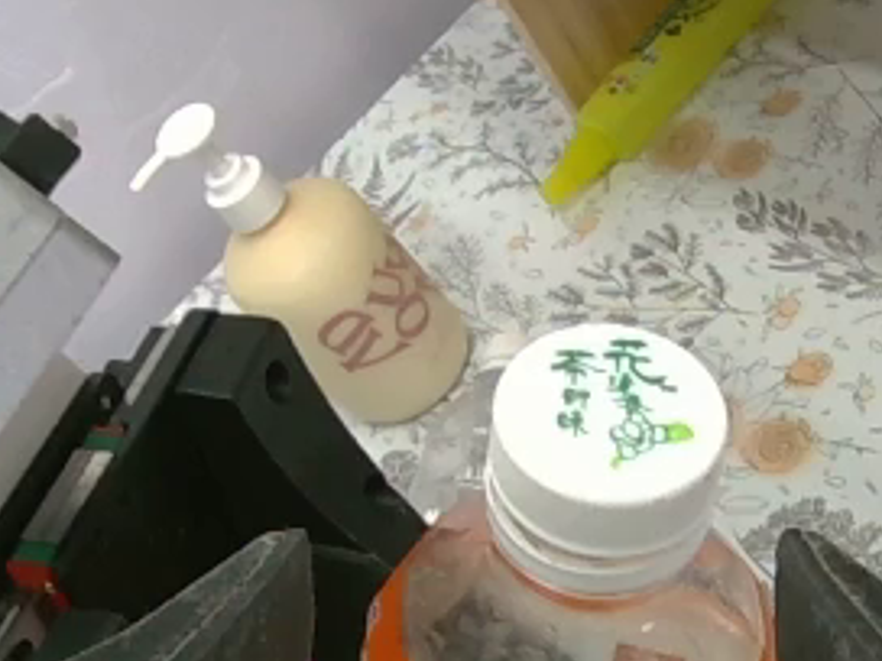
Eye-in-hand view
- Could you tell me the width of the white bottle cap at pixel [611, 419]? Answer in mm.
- 27 mm
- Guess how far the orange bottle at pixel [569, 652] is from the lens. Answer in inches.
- 7.0 in
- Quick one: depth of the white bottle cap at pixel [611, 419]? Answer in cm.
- 15.6 cm
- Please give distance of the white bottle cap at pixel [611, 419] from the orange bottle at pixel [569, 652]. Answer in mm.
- 40 mm
